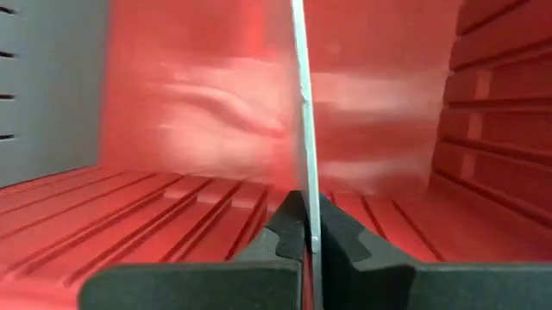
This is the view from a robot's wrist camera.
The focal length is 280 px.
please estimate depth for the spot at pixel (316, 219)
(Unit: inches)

About 3.1 inches from the camera.

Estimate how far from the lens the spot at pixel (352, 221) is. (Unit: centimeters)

That's 7.9 centimeters.

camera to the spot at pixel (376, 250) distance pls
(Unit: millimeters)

Somewhere near 63 millimeters.

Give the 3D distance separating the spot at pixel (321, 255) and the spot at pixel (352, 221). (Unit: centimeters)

approx 1.3 centimeters

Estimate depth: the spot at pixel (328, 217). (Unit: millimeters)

82 millimeters, roughly.

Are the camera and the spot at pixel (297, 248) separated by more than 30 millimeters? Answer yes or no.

Yes.

